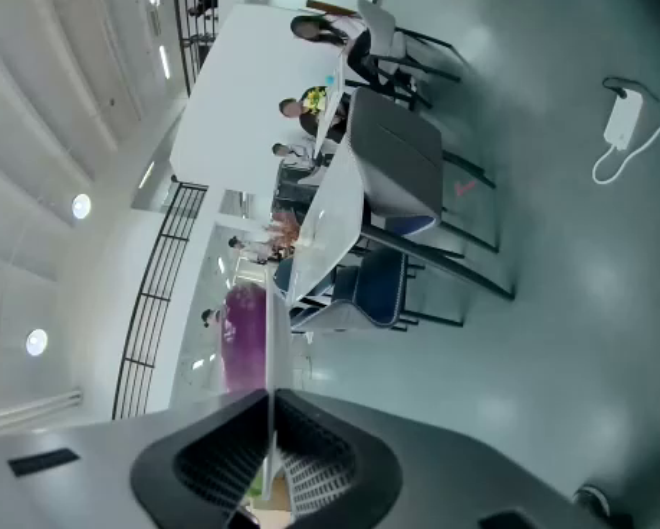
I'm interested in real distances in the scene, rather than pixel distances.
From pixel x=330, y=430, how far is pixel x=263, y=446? I get 4.7cm.
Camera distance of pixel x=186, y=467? The camera is 4.0cm from pixel x=186, y=467.
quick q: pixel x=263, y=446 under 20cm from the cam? yes
